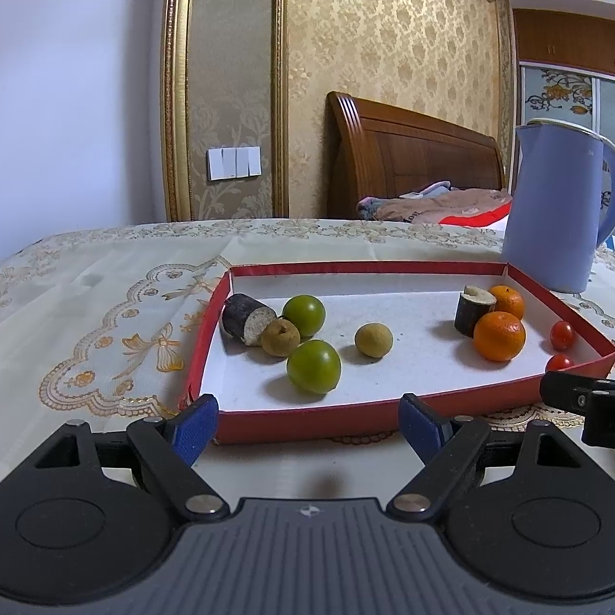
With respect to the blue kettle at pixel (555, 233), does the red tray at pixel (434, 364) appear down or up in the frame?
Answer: Down.
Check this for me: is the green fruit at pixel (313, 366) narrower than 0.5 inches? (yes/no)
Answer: No.
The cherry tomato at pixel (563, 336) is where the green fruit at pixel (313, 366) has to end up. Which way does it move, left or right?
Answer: Right.
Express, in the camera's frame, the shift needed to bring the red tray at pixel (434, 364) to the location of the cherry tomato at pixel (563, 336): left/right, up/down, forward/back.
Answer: 5.3 inches right; 0.7 inches up; 0.1 inches forward.
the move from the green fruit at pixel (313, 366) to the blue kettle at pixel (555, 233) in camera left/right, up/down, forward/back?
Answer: 12.7 inches right; 5.4 inches up; 6.4 inches forward.
